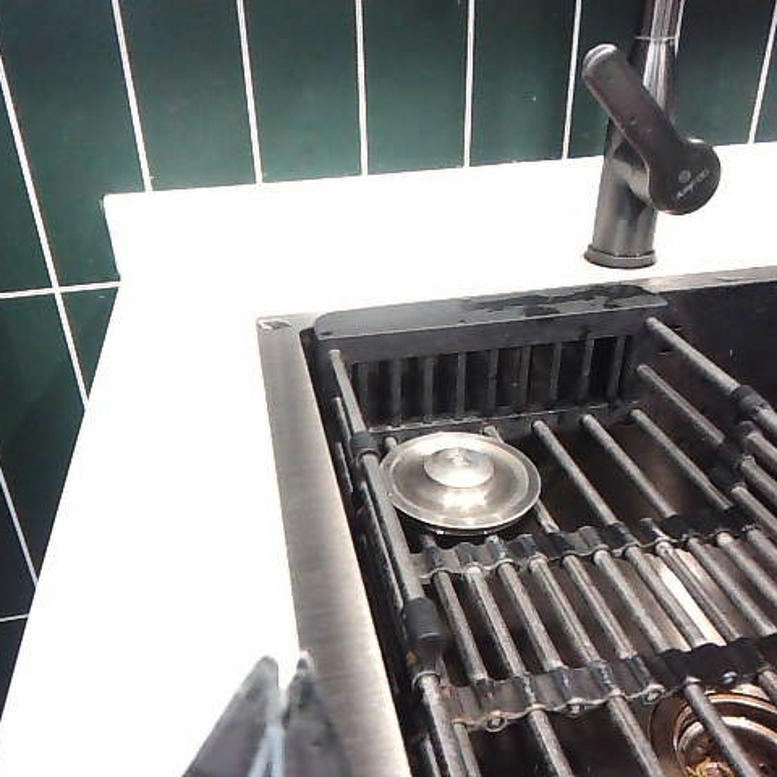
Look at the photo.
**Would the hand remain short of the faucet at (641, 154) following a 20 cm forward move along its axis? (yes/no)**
Yes.

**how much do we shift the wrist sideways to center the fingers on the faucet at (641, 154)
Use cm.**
About 16.9 cm to the right.

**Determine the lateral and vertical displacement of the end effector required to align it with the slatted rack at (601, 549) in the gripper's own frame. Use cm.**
The alignment correction needed for the slatted rack at (601, 549) in the gripper frame is 12.7 cm to the right and 16.3 cm down.

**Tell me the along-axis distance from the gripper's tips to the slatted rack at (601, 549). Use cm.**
Something like 21.4 cm.

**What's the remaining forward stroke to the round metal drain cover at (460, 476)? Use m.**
About 0.253 m.

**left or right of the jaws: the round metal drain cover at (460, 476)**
Right, I think.

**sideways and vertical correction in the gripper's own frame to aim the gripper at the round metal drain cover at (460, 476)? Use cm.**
It's 6.2 cm to the right and 14.8 cm down.

